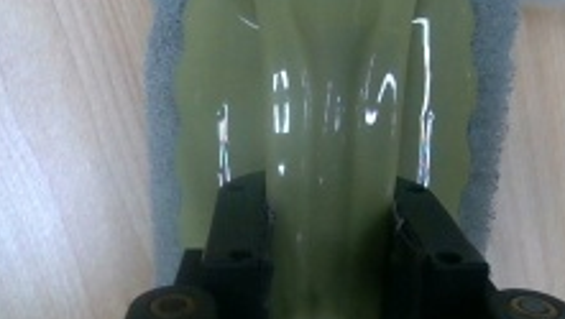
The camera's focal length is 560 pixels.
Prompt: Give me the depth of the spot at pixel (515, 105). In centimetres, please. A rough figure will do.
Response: 20 centimetres

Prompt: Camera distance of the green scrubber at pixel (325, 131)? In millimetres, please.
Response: 92 millimetres

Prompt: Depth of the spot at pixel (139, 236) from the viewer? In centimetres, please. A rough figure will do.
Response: 18 centimetres

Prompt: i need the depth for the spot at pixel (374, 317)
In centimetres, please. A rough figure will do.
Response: 10 centimetres

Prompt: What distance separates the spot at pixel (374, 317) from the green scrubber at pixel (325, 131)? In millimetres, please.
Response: 34 millimetres

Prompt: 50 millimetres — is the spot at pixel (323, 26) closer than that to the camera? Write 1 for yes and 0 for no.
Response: 0

